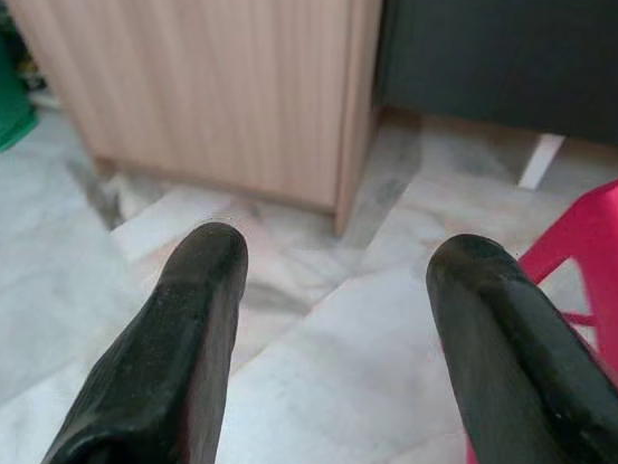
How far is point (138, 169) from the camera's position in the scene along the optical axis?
3.250 feet

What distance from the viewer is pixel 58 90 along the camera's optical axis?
2.793 ft

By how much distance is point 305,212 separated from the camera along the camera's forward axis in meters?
0.980

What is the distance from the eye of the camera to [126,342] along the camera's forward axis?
6.2cm

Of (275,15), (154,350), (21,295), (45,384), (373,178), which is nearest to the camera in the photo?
(154,350)

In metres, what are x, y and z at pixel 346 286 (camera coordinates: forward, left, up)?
(0.871, -0.073, -0.106)

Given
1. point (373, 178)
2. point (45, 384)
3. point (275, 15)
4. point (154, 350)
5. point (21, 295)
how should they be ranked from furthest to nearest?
point (373, 178) > point (21, 295) > point (45, 384) > point (275, 15) > point (154, 350)

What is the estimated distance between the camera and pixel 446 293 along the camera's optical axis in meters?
0.095

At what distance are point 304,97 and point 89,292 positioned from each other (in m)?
0.539

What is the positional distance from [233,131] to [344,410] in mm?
512

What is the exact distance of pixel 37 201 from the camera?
0.975m

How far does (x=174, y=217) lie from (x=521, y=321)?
0.954 meters

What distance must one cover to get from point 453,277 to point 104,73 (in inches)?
33.37

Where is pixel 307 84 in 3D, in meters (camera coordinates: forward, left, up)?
(0.682, 0.002, 0.221)

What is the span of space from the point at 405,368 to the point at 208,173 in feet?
1.727

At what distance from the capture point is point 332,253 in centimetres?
91.8

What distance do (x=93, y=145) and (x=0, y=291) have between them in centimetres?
33.7

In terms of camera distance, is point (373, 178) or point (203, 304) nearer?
point (203, 304)

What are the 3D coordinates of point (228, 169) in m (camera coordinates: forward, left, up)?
(0.883, 0.157, 0.121)

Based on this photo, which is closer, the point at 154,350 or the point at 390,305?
the point at 154,350

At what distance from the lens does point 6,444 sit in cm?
68.4

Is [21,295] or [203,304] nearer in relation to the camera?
[203,304]

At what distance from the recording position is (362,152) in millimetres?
924
